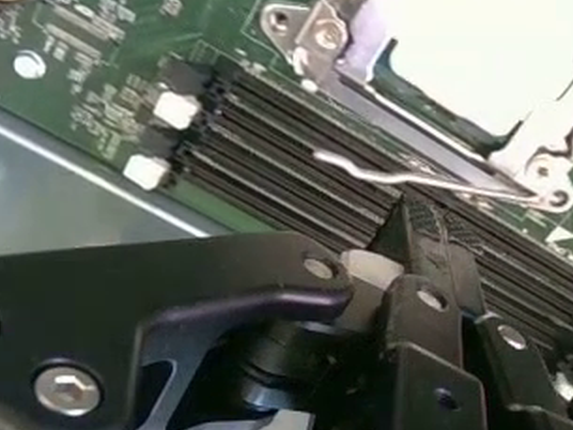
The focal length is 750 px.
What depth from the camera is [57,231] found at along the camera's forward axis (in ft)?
0.737

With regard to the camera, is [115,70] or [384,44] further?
[115,70]

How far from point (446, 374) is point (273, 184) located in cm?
13.2

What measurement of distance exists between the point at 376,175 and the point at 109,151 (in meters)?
0.077

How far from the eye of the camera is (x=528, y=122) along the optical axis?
19.7cm

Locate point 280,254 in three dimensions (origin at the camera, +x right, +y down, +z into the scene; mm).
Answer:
(-1, 6, 110)

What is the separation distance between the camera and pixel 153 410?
0.093 metres

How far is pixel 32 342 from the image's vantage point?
75 millimetres

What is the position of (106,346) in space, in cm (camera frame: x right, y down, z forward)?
(-1.8, 1.4, 7.9)

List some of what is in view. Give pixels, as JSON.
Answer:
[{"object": "thin wire lever", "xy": [423, 179]}]

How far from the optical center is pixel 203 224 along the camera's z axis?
229 millimetres

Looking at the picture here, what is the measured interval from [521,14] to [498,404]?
11.5 centimetres

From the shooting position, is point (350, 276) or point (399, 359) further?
point (350, 276)

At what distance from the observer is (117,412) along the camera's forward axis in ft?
0.235

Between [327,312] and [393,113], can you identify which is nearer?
[327,312]

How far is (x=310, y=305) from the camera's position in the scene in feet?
0.343

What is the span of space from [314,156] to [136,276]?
0.129m

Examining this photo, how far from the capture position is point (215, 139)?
8.45 inches
